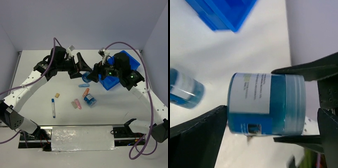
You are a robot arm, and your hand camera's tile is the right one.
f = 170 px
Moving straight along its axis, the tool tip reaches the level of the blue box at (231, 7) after 0.35 m.
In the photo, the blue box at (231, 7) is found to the left of the gripper.
